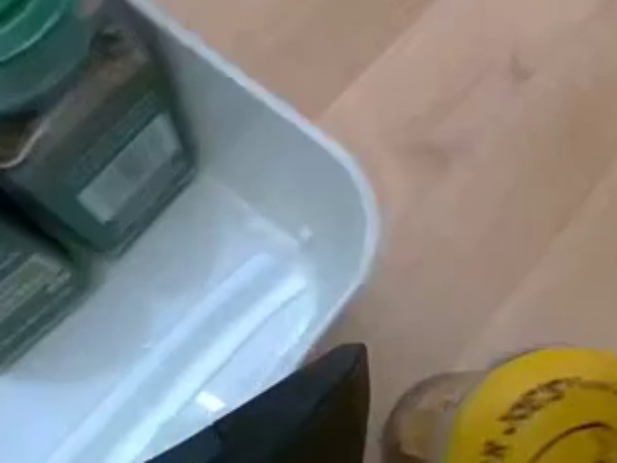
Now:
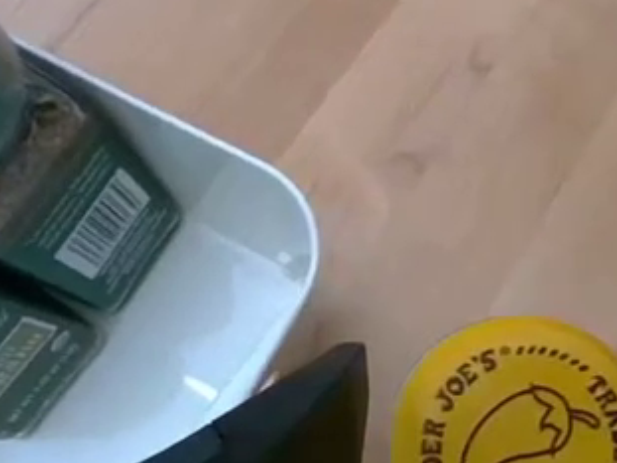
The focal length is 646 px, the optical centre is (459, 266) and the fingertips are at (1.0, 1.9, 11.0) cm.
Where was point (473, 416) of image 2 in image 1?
[534, 443]
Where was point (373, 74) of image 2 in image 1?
[414, 58]
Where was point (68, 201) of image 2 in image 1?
[106, 141]
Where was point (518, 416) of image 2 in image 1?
[577, 449]
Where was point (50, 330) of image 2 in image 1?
[53, 271]
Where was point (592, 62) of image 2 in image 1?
out of view
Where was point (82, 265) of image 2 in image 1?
[99, 208]
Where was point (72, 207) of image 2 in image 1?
[108, 148]
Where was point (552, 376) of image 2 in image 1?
[614, 415]
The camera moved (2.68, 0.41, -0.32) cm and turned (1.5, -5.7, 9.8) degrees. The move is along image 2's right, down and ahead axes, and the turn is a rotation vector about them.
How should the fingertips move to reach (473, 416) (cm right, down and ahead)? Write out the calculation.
Same point in image 1: (534, 443)
Lens distortion: small
Without the rotation = (534, 443) rotated by (-1.5, 5.7, -9.8) degrees = (632, 443)
Shift in x = 632 − 473 = 159 px
Pixels from centre = 632 − 459 = 173 px
Depth = (focal length × move right − pixels from centre × move ahead) ÷ shift = (646 × 2.68 − 173 × (-0.32)) ÷ 159 = (1731.28 − (-55.36)) ÷ 159 = 1786.64 ÷ 159 = 11.2 cm
Right of the camera = (x − centre x) × depth ÷ focal length = (473 − 459) × 11.2 ÷ 646 = 0.2 cm
Down from the camera = (y − centre y) × depth ÷ focal length = (416 − 266) × 11.2 ÷ 646 = 2.6 cm
From the fingertips = (right, down, depth) − fingertips = (0.2, 2.6, 11.2) − (1.0, 1.9, 11.0) = (-0.8, 0.7, 0.2) cm
If I closed now, would that point be between the fingertips? yes
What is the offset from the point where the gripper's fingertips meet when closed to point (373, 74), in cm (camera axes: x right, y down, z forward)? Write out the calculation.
Same point in image 1: (414, 58)
Lens distortion: small
Without the rotation = (414, 58) rotated by (-1.5, 5.7, -9.8) degrees = (445, 82)
Shift in x = 445 − 373 = 72 px
Pixels from centre = 445 − 459 = -14 px
Depth = (focal length × move right − pixels from centre × move ahead) ÷ shift = (646 × 2.68 − (-14) × (-0.32)) ÷ 72 = (1731.28 − 4.48) ÷ 72 = 1726.8 ÷ 72 = 24.0 cm
Right of the camera = (x − centre x) × depth ÷ focal length = (373 − 459) × 24.0 ÷ 646 = -3.2 cm
Down from the camera = (y − centre y) × depth ÷ focal length = (74 − 266) × 24.0 ÷ 646 = -7.1 cm
From the fingertips = (right, down, depth) − fingertips = (-3.2, -7.1, 24.0) − (1.0, 1.9, 11.0) = (-4.2, -9.0, 13.0) cm
If I closed now, would that point be between the fingertips? no
